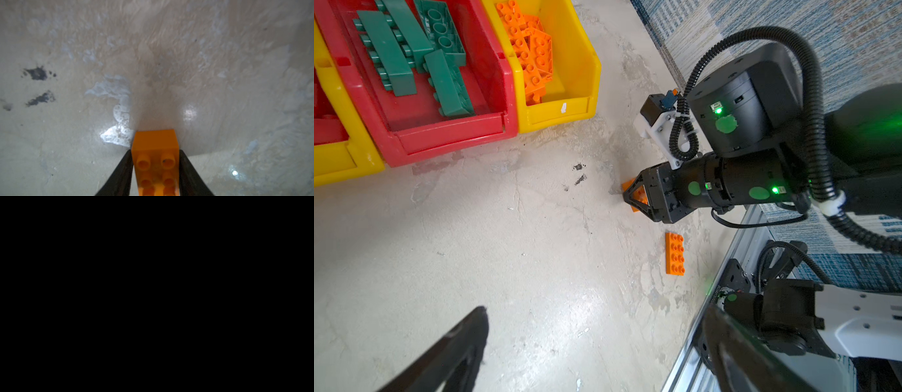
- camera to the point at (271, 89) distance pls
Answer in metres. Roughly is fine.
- Around 0.08 m
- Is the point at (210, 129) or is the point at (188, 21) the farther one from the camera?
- The point at (210, 129)
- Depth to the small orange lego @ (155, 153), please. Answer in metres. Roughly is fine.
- Around 0.07 m
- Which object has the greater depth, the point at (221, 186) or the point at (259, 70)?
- The point at (221, 186)
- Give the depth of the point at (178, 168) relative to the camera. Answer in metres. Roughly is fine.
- Around 0.08 m
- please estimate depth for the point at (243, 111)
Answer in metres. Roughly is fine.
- Around 0.09 m
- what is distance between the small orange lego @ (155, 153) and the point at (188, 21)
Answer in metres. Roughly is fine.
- Around 0.08 m
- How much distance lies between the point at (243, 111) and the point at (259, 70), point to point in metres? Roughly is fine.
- Around 0.03 m
